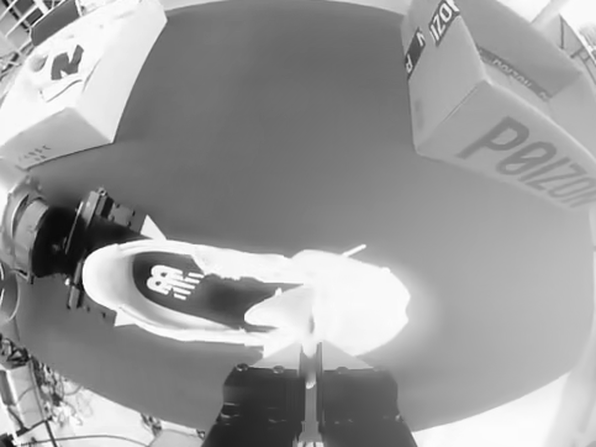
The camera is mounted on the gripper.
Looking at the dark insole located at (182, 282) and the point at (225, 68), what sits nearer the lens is the dark insole located at (182, 282).
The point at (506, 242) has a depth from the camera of 0.282 m.
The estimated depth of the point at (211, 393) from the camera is 0.242 m.
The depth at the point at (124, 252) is 0.189 m.
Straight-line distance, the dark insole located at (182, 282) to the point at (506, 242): 0.410 m.
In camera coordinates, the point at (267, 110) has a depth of 0.308 m.
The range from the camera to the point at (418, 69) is 0.280 m.
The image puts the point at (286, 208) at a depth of 0.284 m.
